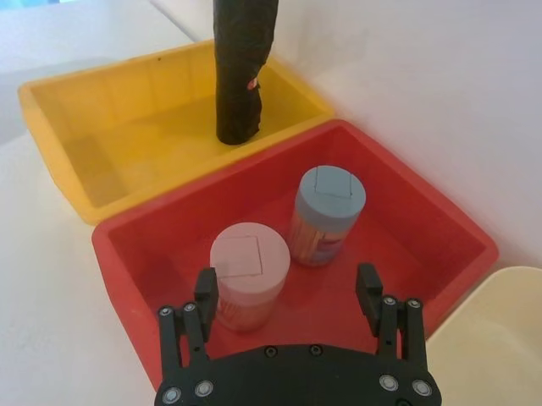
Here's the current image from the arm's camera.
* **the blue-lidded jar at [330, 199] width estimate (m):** 0.04
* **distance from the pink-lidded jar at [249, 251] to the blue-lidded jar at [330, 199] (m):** 0.07
